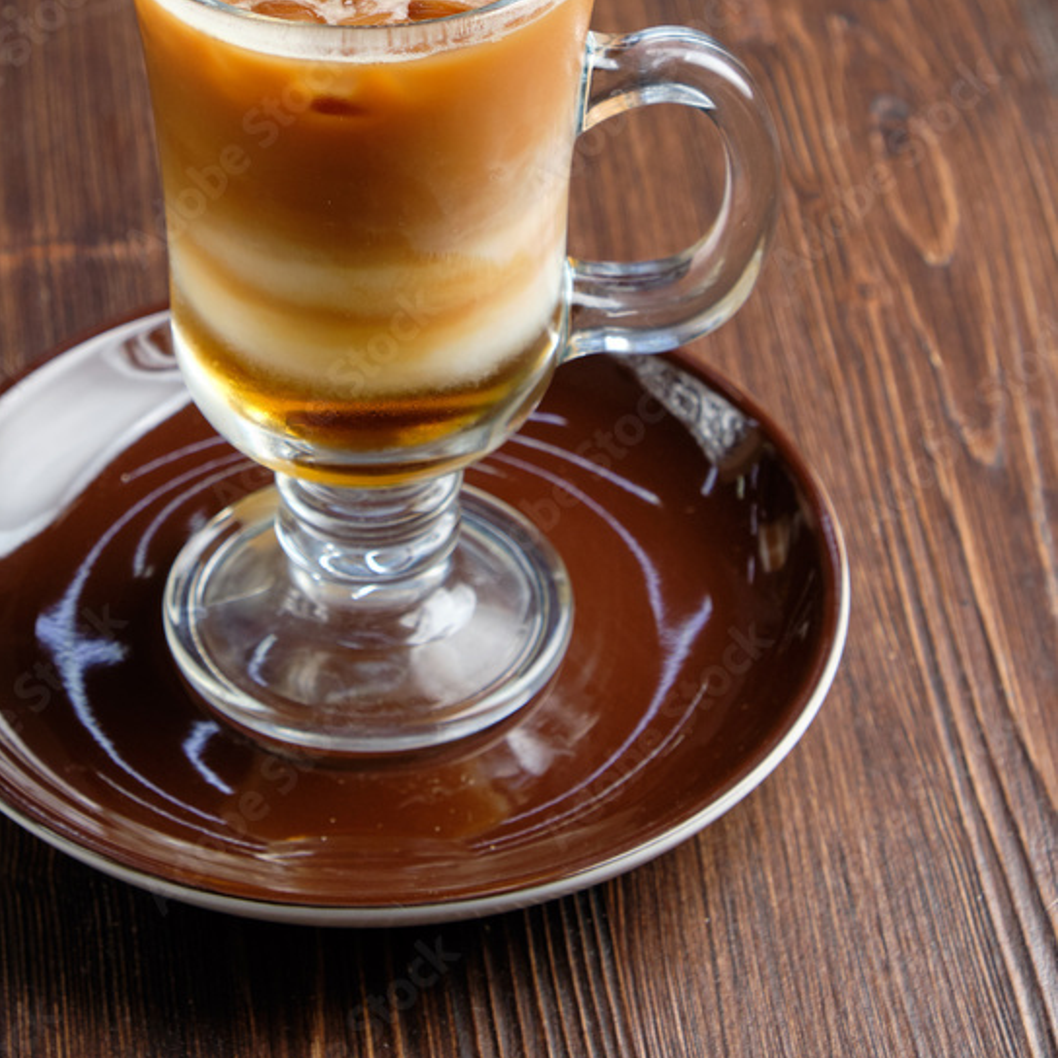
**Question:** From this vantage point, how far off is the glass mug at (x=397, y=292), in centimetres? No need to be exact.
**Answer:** About 49 cm.

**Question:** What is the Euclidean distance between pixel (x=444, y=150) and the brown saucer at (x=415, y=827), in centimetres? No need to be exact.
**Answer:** About 10 cm.

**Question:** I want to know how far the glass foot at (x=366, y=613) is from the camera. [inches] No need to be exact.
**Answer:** About 21 in.

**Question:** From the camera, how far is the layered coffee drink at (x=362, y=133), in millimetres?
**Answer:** About 474 mm.

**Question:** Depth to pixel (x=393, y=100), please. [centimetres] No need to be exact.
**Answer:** About 47 cm.

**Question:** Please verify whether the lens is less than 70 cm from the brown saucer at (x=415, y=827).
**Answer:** Yep.

